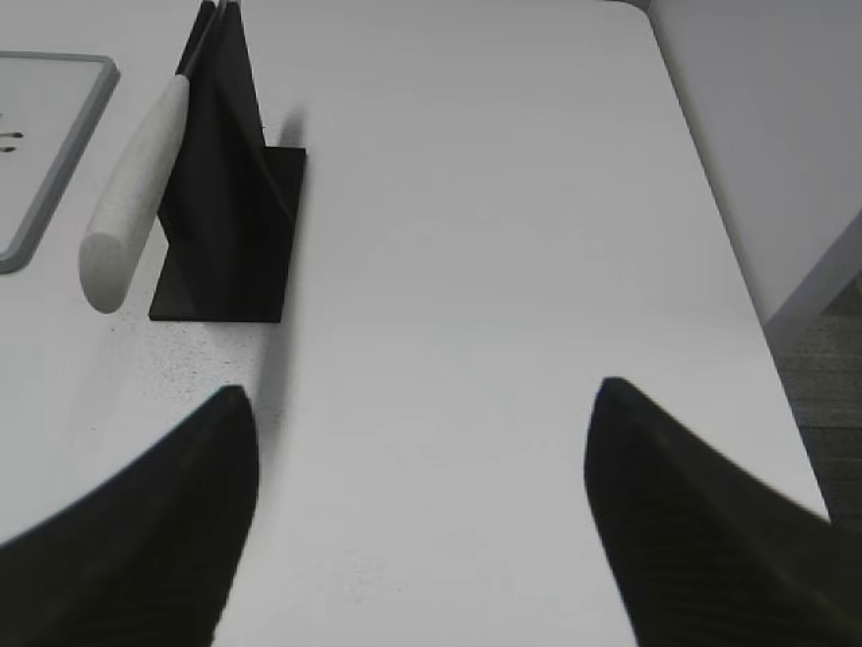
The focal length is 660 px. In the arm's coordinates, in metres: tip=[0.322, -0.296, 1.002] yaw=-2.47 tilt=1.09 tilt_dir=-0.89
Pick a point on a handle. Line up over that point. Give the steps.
Handle: pixel (134, 197)
Spot straight below the gripper: below the image
Error right in the image ≈ -0.116 m
Error up in the image ≈ 0.146 m
Image right, in the arm's axes = (cos(yaw), sin(yaw)) = (cos(-2.47), sin(-2.47)) = (-0.783, -0.622)
Image up, in the arm's axes = (-sin(yaw), cos(yaw)) = (0.622, -0.783)
Move = error right × image right + error up × image up = -0.116 × (-0.783, -0.622) + 0.146 × (0.622, -0.783) = (0.182, -0.042) m
Goal = tip + move = (0.322, -0.296) + (0.182, -0.042) = (0.504, -0.338) m
Length of the move = √(0.182² + (-0.042)²) = 0.187 m
Lined up already (within 0.02 m)? 0.187 ≥ 0.02, so no
